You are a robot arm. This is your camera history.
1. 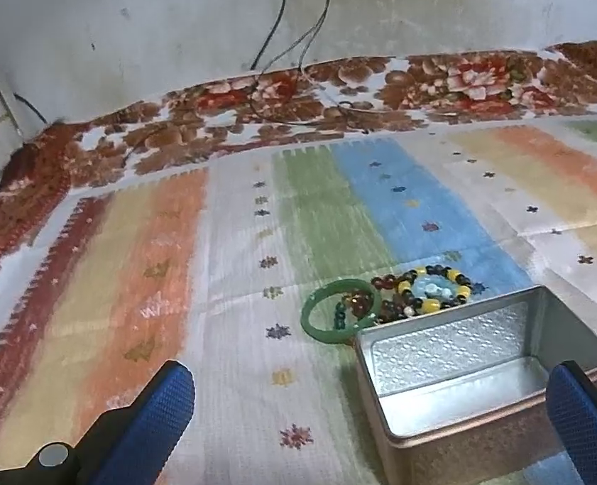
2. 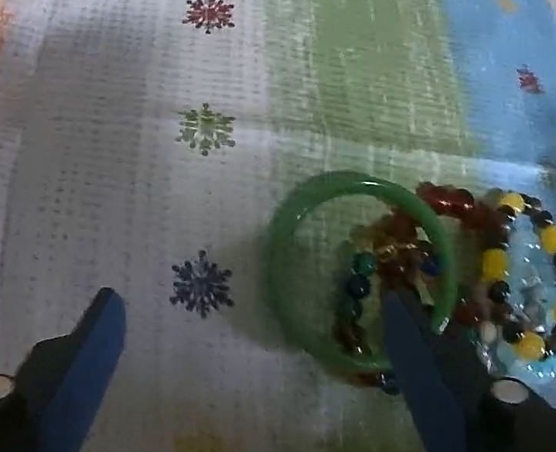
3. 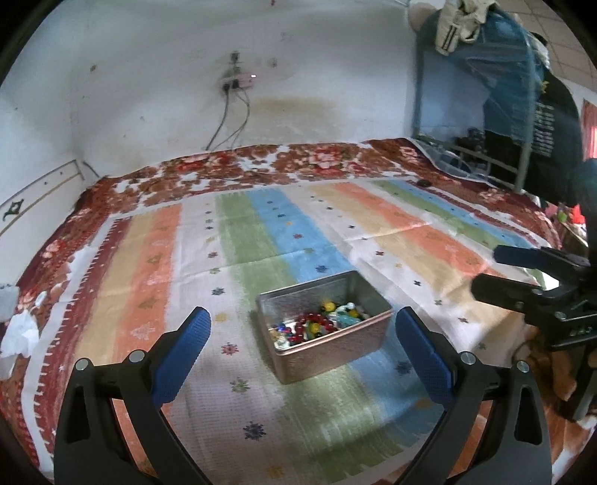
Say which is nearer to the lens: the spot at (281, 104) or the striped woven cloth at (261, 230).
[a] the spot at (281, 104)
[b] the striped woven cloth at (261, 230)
[b]
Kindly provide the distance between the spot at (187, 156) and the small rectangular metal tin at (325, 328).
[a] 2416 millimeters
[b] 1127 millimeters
[b]
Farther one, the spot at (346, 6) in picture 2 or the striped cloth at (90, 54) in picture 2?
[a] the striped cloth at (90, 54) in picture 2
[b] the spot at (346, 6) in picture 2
[b]
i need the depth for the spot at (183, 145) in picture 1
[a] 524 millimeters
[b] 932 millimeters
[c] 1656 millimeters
[b]
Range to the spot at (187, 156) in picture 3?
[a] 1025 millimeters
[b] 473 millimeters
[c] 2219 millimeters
[a]
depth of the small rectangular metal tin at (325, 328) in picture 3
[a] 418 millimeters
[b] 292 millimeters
[b]
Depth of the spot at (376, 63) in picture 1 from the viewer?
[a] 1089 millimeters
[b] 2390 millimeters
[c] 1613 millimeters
[a]
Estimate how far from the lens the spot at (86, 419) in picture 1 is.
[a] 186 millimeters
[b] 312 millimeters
[b]
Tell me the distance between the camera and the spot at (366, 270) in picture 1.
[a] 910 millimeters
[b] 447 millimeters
[b]
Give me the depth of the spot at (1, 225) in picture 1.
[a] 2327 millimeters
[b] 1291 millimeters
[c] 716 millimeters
[c]
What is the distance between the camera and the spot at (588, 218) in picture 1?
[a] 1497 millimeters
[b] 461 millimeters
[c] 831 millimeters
[b]
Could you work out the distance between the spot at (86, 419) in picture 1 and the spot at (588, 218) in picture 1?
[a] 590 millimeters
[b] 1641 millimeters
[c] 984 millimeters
[a]
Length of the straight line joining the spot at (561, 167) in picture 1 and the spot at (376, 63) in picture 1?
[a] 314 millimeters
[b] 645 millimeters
[b]
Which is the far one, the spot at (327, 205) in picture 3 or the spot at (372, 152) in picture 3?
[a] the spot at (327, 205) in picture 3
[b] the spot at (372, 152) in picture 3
[b]
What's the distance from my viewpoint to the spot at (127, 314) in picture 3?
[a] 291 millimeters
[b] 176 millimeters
[a]
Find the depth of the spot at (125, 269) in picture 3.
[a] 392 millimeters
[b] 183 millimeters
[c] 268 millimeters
[a]
